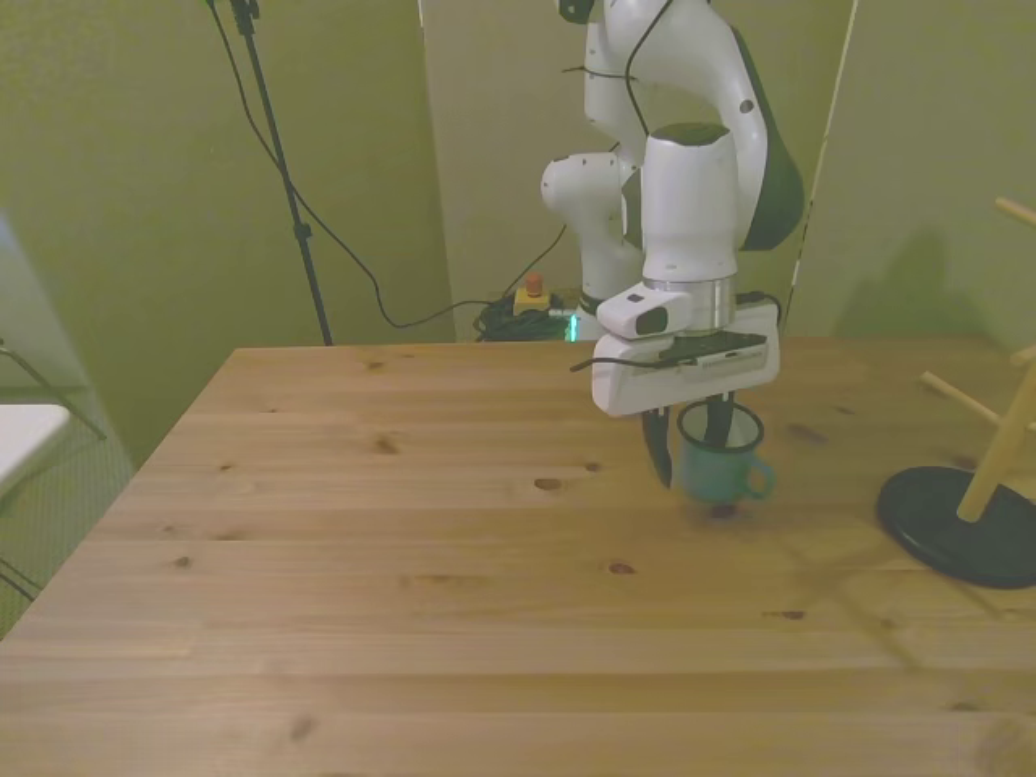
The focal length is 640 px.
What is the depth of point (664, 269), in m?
0.574
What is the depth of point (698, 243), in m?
0.554
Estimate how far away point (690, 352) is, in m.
0.616
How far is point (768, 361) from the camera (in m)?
0.646
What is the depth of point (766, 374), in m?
0.650
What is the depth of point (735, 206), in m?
0.557
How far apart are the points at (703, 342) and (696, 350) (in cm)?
2.1
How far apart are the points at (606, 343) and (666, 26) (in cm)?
35.1
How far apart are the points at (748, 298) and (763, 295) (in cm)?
1.7
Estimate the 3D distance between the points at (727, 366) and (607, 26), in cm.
40.4
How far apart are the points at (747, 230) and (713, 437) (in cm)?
21.2
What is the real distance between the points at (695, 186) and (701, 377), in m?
0.186
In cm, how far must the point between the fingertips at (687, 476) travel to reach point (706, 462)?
2.7
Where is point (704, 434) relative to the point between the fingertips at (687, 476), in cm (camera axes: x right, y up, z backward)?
1.7, 4.6, 0.6
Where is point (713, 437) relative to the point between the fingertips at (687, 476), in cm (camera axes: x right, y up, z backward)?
2.2, 4.3, 2.0
